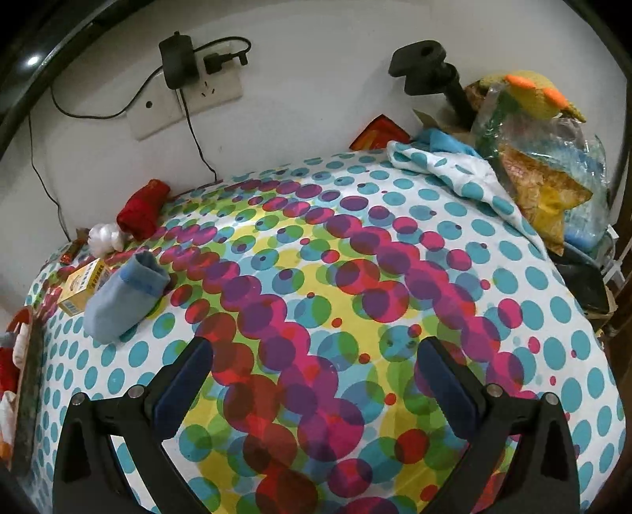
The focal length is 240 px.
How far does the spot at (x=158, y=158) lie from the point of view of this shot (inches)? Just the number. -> 11.0
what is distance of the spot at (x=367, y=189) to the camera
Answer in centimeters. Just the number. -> 24.6
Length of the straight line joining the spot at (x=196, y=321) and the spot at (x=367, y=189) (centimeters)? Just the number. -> 20.8
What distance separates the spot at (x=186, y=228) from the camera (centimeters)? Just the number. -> 25.9
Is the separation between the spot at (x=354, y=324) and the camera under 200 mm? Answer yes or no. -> yes
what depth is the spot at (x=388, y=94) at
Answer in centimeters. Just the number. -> 27.0
